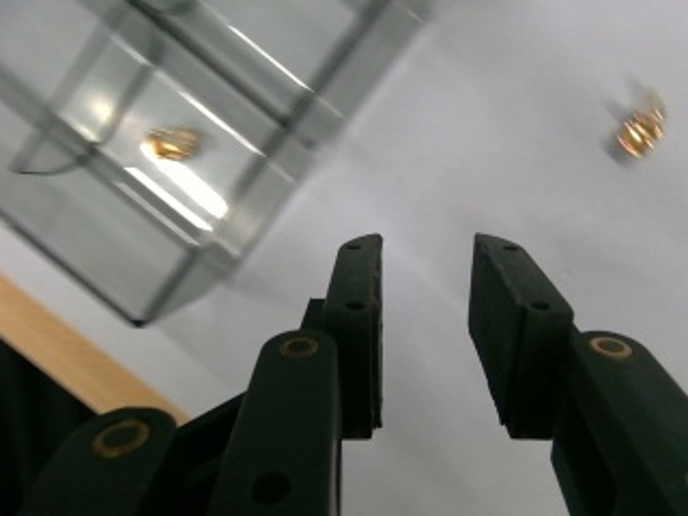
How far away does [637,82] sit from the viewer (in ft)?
0.432

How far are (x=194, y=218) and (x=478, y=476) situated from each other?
0.428ft

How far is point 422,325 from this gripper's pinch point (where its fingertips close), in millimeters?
46

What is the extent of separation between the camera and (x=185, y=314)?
0.165 meters

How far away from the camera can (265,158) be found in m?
0.152

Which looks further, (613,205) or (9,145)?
(9,145)

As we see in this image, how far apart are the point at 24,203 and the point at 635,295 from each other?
20.5 centimetres

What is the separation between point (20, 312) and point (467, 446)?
0.584 feet

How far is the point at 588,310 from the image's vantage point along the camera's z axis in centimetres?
14.4

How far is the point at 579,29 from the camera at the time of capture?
0.434 feet

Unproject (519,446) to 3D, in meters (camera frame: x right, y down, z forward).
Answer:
(0.060, 0.064, 0.154)

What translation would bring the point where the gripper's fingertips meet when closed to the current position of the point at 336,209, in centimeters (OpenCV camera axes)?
(-2.2, -2.2, 4.1)

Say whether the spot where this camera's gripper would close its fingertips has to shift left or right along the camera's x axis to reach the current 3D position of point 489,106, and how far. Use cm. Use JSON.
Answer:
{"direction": "right", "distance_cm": 2.5}

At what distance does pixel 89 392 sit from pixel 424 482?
0.444ft

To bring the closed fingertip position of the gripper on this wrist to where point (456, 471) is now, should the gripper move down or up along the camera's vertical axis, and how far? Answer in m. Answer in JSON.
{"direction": "down", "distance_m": 0.068}

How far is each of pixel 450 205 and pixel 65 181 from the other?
128mm

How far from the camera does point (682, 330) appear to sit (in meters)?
0.140

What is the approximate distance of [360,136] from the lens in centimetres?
14.7

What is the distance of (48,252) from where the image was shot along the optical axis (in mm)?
167

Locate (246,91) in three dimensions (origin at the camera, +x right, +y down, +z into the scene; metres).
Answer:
(-0.030, -0.053, 0.150)

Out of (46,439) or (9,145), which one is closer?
(9,145)

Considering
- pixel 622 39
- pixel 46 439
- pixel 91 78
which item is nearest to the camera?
pixel 622 39

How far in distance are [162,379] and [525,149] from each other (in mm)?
145

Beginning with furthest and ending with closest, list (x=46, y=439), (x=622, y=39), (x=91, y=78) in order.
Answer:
(x=46, y=439), (x=91, y=78), (x=622, y=39)

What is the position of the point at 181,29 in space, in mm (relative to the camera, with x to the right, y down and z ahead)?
(-50, -72, 151)

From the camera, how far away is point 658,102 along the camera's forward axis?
13.2 cm
